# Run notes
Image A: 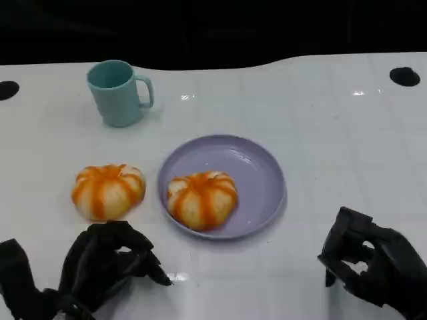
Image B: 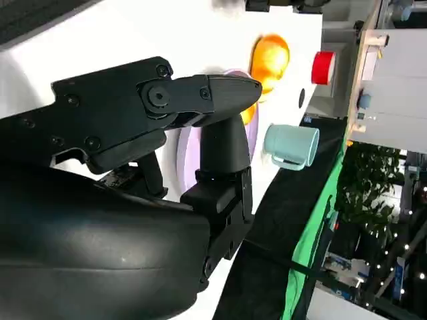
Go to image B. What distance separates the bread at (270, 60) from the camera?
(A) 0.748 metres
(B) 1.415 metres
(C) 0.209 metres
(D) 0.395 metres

D

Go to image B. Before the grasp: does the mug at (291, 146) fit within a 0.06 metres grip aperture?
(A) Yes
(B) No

B

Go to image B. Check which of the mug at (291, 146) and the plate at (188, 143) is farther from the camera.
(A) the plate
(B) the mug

B

